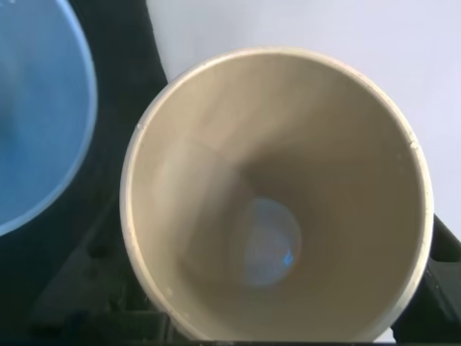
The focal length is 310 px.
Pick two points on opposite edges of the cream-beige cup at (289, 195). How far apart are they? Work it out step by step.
Physical size ≈ 7.2 cm
Opposite edges: (121, 195), (431, 195)
Size in pixels = 431 - 121 = 310 px
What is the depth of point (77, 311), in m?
0.065
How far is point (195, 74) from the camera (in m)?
0.078
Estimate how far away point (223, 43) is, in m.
0.281
